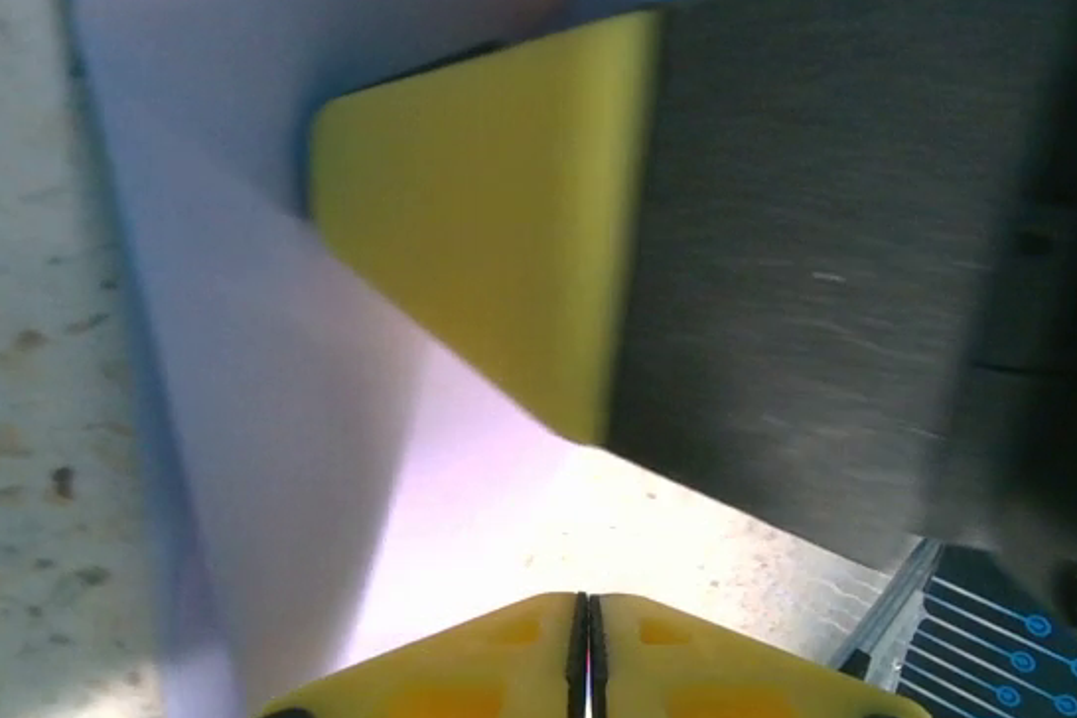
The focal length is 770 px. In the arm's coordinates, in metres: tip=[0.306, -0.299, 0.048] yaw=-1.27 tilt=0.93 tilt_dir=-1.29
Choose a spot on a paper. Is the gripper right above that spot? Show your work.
Paper: pixel (223, 328)
Going straight down, the gripper lands at: (399, 515)
Error right in the image ≈ -0.019 m
Error up in the image ≈ 0.037 m
Image right, in the arm's axes = (cos(yaw), sin(yaw)) = (cos(-1.27), sin(-1.27)) = (0.296, -0.955)
Image up, in the arm's axes = (-sin(yaw), cos(yaw)) = (0.955, 0.296)
Move = error right × image right + error up × image up = -0.019 × (0.296, -0.955) + 0.037 × (0.955, 0.296) = (0.030, 0.029) m
Target = tip + move = (0.306, -0.299) + (0.030, 0.029) = (0.336, -0.270) m
Length of the move = √(0.030² + 0.029²) = 0.042 m
Lined up (within 0.02 m)? 0.042 ≥ 0.02, so no
